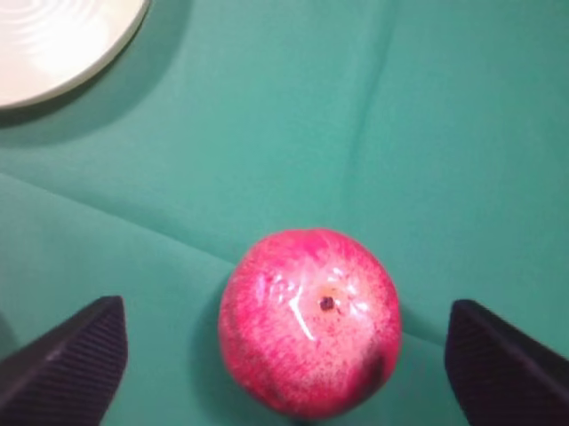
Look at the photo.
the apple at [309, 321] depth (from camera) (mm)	142
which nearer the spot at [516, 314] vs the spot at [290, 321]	spot at [290, 321]
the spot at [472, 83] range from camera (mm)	250
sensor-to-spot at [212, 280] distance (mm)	229
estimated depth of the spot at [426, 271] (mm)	232
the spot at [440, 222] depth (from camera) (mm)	237
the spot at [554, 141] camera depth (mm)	246
